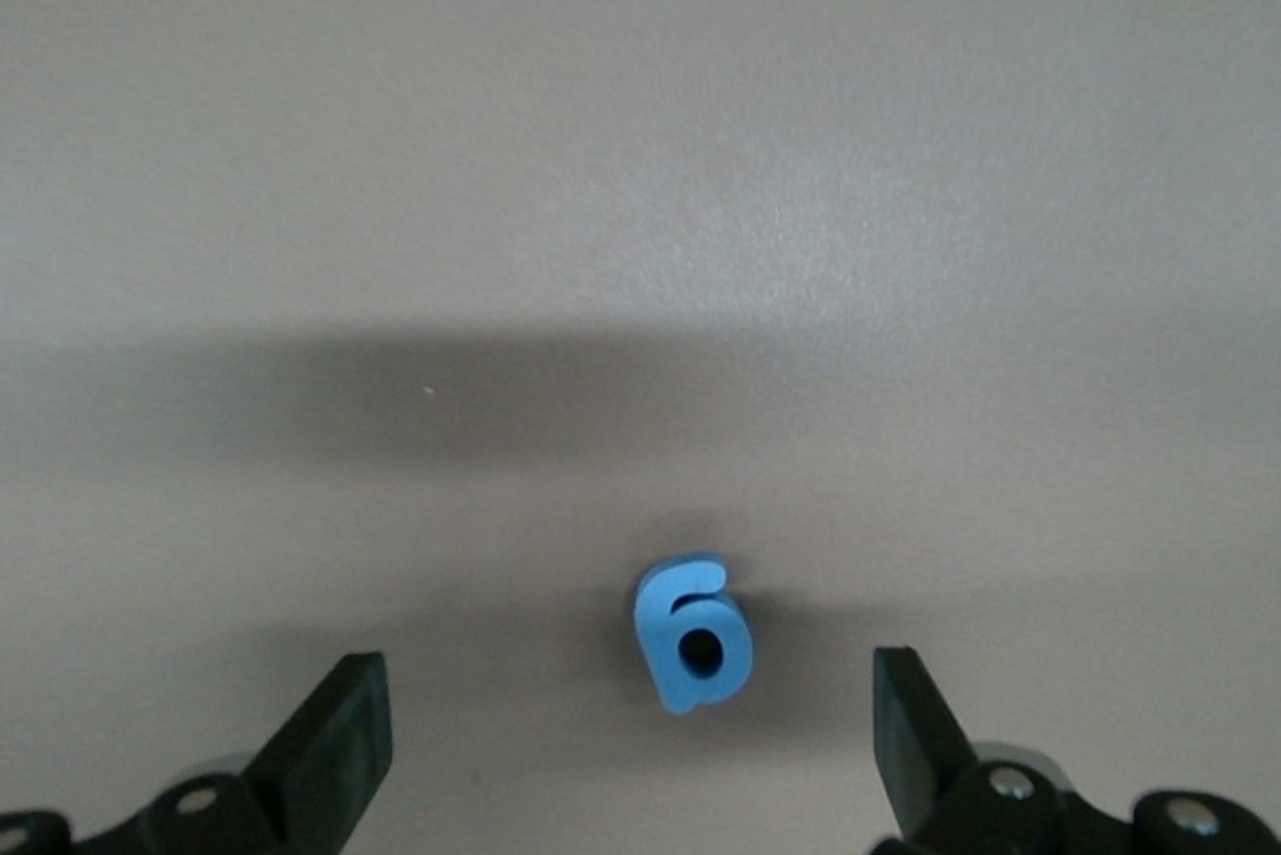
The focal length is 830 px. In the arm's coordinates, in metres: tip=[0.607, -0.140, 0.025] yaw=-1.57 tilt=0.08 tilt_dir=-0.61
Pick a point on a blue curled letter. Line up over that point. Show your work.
Blue curled letter: pixel (693, 634)
Spot straight below the gripper: (633, 622)
Offset right in the picture ~ 0.014 m
Offset up in the picture ~ -0.005 m
Picture right, in the arm's axes = (cos(yaw), sin(yaw)) = (cos(-1.57), sin(-1.57)) = (0.001, -1.000)
Picture up, in the arm's axes = (-sin(yaw), cos(yaw)) = (1.000, 0.001)
Move = offset right * picture right + offset up * picture up = 0.014 * (0.001, -1.000) + (-0.005) * (1.000, 0.001) = (-0.005, -0.014) m
New position = tip + move = (0.607, -0.140) + (-0.005, -0.014) = (0.602, -0.154) m
Distance to move = sqrt((-0.005)**2 + (-0.014)**2) = 0.015 m
Lined up before moving (within 0.02 m)? 0.015 < 0.02, so yes
